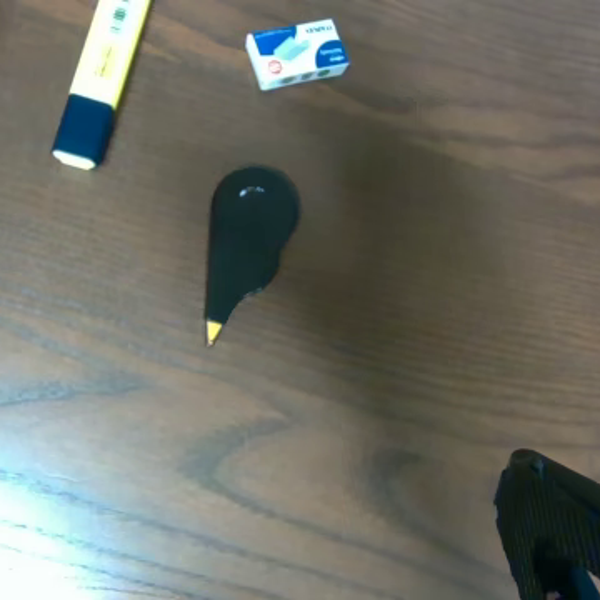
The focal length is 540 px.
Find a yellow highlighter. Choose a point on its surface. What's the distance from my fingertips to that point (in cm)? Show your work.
Where the fingertips would meet: pixel (228, 496), depth ~ 9.5 cm
Yellow highlighter: pixel (114, 34), depth ~ 28.7 cm
Forward = object depth - fingertip depth = 28.7 - 9.5 = 19.2 cm
Right of the fingertips ~ -6.2 cm
Down from the fingertips ~ -17.6 cm
Total distance = sqrt(forward**2 + right**2 + down**2) = sqrt(19.2**2 + (-6.2)**2 + (-17.6)**2) = 26.8 cm
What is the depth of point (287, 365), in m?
0.296
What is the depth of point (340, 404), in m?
0.299
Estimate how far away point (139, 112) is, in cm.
30.1
